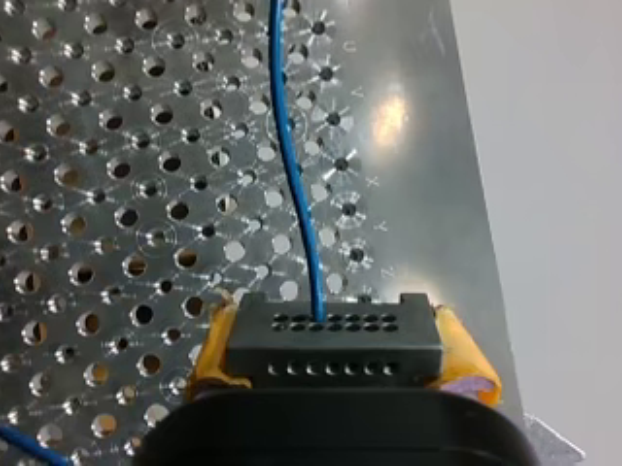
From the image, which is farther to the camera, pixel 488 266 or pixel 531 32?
pixel 531 32

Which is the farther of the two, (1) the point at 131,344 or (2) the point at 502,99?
(2) the point at 502,99

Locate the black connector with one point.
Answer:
[335,344]

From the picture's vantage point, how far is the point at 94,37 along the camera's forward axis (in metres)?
0.243

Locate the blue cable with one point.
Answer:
(294,164)

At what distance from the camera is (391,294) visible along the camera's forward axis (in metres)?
0.249

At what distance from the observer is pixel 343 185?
251 mm

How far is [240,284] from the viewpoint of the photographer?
9.47 inches

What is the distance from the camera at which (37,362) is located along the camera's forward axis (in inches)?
8.96

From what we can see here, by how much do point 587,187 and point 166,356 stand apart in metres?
0.209

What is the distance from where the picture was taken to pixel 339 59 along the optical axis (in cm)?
25.6

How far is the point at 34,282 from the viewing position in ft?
0.755

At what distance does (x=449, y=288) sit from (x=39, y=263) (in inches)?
6.60

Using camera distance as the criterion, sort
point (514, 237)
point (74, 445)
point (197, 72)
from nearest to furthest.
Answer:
1. point (74, 445)
2. point (197, 72)
3. point (514, 237)

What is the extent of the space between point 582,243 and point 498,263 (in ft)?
0.144

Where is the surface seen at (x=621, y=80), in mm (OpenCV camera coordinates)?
(152, -75, 286)

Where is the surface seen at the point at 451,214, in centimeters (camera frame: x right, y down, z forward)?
(6.2, -0.8, 25.6)

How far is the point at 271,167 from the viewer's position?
0.247 metres

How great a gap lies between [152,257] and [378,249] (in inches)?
3.68
